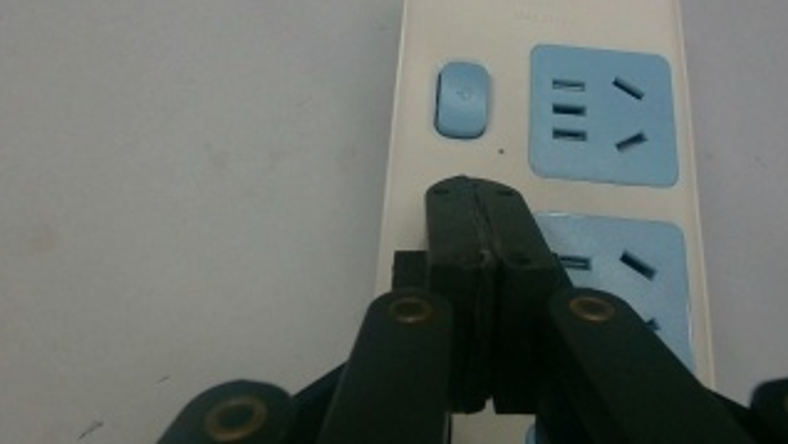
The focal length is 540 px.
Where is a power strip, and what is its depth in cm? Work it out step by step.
Position in the image: (417, 55)
Edges: (393, 137), (691, 167)
Apparent size = sqrt((691 - 393)^2 + (167 - 137)^2) = 300 px
True size ≈ 6.8 cm
Distance from the camera = focal length * true size / apparent size = 540 * 6.8 / 300 = 12.2 cm
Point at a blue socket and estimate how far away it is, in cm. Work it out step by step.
Position in the image: (603, 115)
Edges: (532, 114), (675, 118)
Apparent size = sqrt((675 - 532)^2 + (118 - 114)^2) = 143 px
True size ≈ 3.4 cm
Distance from the camera = focal length * true size / apparent size = 540 * 3.4 / 143 = 12.8 cm
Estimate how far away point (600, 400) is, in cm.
5.5
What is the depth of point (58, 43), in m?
0.156
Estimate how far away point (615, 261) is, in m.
0.113
